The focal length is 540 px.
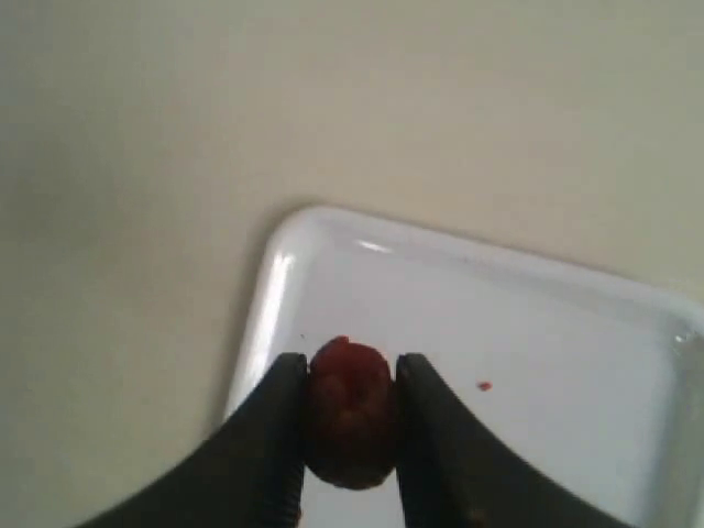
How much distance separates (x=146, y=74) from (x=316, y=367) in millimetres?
272

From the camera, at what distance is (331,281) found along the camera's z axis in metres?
0.257

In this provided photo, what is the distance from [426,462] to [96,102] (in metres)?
0.327

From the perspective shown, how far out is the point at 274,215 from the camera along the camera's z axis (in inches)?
10.80

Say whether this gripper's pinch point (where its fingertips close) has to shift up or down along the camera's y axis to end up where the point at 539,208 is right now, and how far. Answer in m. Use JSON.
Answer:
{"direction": "up", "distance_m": 0.045}

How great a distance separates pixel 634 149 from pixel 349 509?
0.626 feet

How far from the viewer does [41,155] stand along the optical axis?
357 mm

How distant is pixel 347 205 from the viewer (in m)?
0.257

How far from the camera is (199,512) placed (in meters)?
0.062

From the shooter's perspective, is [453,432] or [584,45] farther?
[584,45]

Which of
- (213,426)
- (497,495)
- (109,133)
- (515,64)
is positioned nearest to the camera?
(497,495)

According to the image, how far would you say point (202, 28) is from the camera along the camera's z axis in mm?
306

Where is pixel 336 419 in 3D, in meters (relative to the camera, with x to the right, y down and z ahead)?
(-0.003, 0.032, 0.098)

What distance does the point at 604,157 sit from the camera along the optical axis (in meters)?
0.211

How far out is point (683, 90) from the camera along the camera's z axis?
0.202 meters

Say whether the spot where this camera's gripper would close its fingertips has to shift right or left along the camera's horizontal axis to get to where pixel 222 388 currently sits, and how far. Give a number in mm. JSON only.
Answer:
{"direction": "left", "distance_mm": 65}

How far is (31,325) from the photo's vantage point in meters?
0.348

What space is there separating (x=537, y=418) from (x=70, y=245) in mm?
283

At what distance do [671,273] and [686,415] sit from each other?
4.9 centimetres

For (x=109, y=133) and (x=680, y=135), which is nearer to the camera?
(x=680, y=135)

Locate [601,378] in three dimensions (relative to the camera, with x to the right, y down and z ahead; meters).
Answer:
(0.093, 0.051, 0.203)

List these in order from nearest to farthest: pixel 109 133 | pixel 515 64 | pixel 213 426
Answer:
pixel 515 64 → pixel 213 426 → pixel 109 133

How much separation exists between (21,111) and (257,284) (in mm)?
232

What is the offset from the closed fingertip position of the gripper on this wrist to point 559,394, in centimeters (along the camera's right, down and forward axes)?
(8.0, 2.6, 8.9)

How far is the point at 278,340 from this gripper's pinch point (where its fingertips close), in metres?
0.149

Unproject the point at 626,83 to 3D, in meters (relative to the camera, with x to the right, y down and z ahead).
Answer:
(0.106, -0.061, 0.211)
